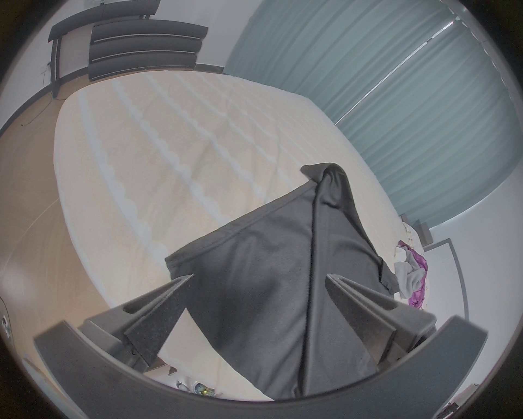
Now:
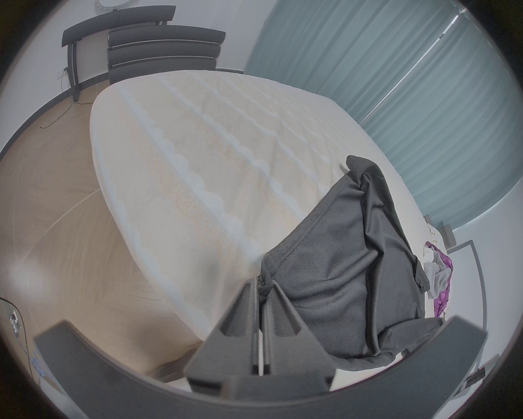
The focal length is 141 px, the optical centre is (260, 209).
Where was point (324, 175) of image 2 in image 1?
[264, 176]
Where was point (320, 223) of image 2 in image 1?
[242, 228]
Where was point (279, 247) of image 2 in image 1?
[186, 252]
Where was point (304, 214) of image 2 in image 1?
[225, 219]
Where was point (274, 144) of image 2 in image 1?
[208, 146]
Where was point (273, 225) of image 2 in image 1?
[184, 230]
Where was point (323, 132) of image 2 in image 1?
[281, 130]
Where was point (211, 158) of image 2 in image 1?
[136, 165]
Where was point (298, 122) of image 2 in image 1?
[250, 120]
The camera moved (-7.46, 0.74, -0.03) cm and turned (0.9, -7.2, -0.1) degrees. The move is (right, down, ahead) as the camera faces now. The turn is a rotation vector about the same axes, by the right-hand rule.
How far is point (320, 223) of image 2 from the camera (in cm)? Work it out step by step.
Same point in image 1: (242, 228)
Lens distortion: small
Corrected for the turn = (242, 228) rotated by (-0.9, 7.2, 0.1) degrees = (260, 230)
Parallax in x = 260 - 320 = -60 px
Pixels from centre = 260 - 260 = 0 px
Depth = (focal length × move right - pixels from centre × move ahead) / parallax = (141 × (-7.46) - 0 × (-0.03)) / (-60) = (-1051.86 - 0) / (-60) = -1051.86 / (-60) = 17.5 cm
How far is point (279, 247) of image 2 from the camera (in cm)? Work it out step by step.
Same point in image 1: (186, 252)
Lens distortion: too large to triangulate
Estimated depth ≈ 13.2 cm
